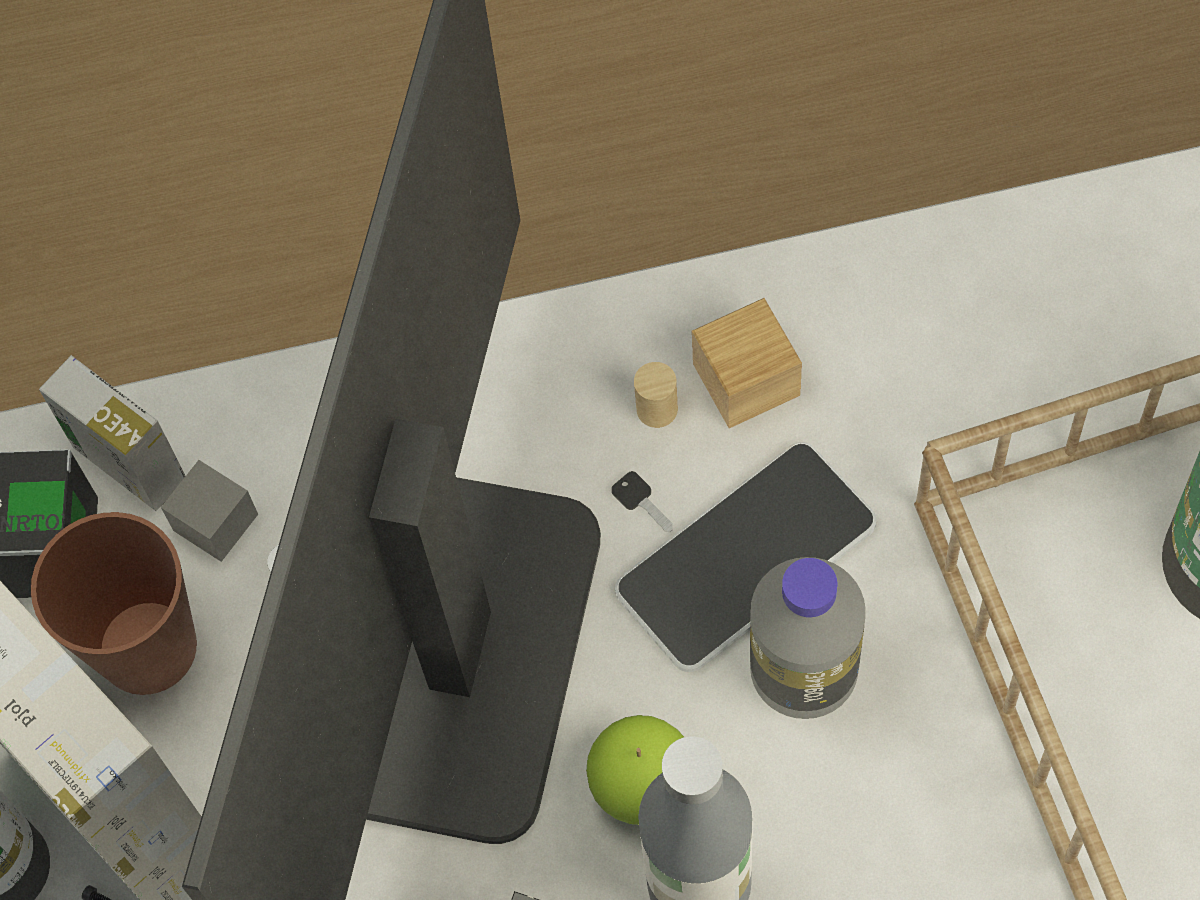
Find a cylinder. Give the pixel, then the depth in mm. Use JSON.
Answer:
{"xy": [656, 394], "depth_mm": 1568}

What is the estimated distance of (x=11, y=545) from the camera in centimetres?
151.1

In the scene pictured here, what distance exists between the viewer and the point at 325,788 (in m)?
1.303

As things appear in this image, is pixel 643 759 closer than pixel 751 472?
Yes

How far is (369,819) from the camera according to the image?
59.35 inches

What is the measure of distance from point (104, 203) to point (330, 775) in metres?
1.528

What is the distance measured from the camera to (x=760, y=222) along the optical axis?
267.6 centimetres

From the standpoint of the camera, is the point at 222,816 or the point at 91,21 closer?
the point at 222,816

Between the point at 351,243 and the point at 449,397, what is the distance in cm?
127.2

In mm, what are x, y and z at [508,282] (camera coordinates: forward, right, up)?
(2663, -94, 173)

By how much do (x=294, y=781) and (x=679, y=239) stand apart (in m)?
1.507

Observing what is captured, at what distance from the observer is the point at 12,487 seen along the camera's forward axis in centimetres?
152.6

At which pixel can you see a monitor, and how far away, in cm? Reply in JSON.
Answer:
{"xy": [405, 543], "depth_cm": 130.8}

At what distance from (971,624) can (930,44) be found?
1343 mm

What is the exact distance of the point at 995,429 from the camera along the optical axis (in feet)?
4.904

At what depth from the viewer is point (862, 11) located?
277.3cm

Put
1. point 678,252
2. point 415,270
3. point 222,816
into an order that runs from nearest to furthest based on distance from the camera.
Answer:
point 222,816 → point 415,270 → point 678,252

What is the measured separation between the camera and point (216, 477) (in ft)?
5.130

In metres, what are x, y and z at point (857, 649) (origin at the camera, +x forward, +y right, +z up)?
(1.457, 0.146, -0.113)
